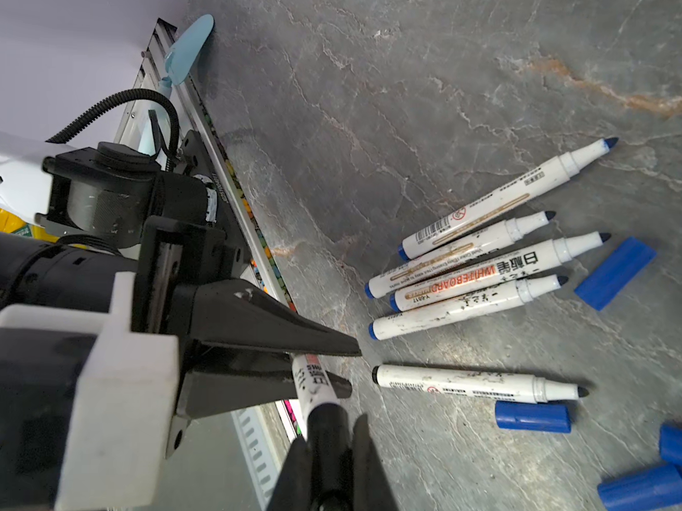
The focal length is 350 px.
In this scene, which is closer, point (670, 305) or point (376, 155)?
point (670, 305)

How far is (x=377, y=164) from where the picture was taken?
0.268 metres

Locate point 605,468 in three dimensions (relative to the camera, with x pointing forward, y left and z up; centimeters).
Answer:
(17.7, -13.1, -9.9)

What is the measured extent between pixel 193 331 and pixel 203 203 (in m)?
0.256

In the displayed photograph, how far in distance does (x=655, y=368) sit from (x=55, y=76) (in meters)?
0.742

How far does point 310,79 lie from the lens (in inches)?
12.44

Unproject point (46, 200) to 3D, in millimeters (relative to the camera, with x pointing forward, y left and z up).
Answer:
(294, 255, 45)

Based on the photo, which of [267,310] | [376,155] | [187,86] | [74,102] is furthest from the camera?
[74,102]

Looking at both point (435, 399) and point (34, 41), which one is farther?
point (34, 41)

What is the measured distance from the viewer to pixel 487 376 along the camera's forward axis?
203 millimetres

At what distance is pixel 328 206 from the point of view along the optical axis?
0.976 ft

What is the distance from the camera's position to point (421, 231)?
0.230 meters

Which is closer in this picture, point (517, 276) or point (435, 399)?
point (517, 276)

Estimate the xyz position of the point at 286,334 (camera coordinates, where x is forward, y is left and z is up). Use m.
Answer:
(0.158, 0.025, -0.034)

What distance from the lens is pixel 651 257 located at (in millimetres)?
163

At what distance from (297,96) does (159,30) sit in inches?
13.88

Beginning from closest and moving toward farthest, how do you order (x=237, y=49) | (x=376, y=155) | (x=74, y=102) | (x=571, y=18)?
(x=571, y=18) < (x=376, y=155) < (x=237, y=49) < (x=74, y=102)

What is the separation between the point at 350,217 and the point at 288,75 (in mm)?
155

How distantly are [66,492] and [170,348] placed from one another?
34 mm

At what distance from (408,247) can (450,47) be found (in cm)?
12.7

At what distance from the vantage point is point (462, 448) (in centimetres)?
22.1

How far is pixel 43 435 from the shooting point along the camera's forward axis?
0.070 m

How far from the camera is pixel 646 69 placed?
173mm
